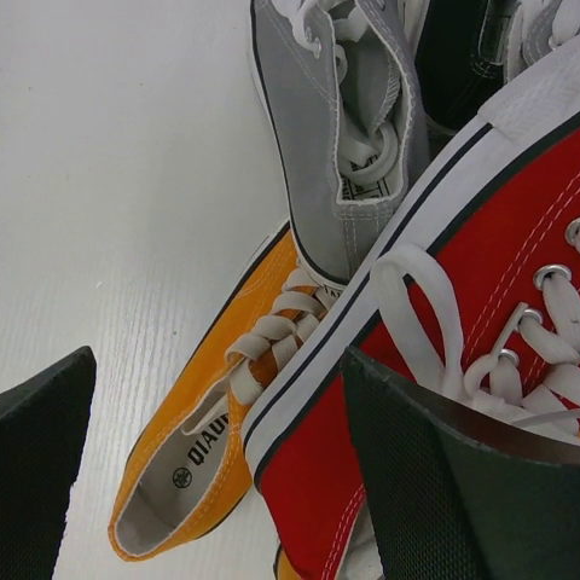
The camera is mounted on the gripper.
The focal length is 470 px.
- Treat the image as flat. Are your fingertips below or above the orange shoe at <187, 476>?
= above
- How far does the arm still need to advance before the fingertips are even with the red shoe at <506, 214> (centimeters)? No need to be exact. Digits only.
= 2
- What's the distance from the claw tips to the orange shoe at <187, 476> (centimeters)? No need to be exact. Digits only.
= 15
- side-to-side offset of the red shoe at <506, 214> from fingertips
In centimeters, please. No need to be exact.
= 8 right
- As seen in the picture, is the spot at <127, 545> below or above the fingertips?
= below
